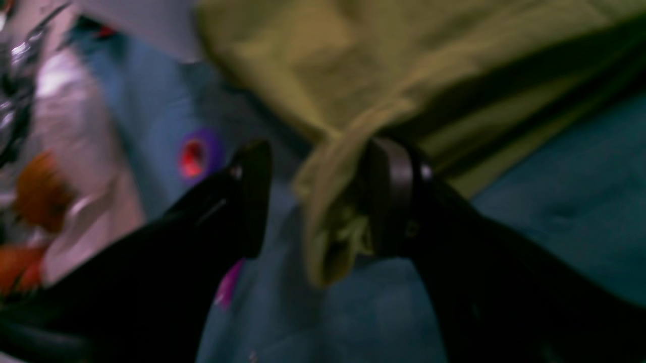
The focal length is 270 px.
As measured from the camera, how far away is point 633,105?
0.123m

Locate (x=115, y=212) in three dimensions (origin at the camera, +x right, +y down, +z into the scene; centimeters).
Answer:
(-28.7, 3.7, 36.7)

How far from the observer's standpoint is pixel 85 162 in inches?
12.49

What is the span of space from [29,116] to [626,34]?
83.4cm

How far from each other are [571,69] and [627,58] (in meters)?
0.020

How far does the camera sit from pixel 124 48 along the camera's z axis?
0.348 m

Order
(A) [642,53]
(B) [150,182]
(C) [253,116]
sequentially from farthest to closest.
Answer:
1. (B) [150,182]
2. (C) [253,116]
3. (A) [642,53]

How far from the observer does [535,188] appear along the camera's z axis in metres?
0.143

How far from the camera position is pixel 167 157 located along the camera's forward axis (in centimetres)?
30.5

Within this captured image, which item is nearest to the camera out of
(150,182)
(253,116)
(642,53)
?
(642,53)

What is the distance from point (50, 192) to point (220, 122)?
273 mm

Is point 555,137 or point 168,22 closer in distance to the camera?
point 555,137

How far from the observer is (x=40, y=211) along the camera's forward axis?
345 mm

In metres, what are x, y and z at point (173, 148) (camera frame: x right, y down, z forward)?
(-0.170, -0.039, 0.299)

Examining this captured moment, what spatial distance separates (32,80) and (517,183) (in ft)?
2.630

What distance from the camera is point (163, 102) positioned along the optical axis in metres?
0.308

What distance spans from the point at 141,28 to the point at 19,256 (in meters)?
0.388

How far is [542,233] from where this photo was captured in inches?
5.57

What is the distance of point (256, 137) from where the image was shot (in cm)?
23.7

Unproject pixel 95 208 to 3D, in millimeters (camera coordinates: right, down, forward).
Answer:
(-319, 34, 371)

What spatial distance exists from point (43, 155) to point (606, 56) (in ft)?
1.776

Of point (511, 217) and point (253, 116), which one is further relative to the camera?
point (253, 116)

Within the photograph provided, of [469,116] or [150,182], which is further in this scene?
[150,182]
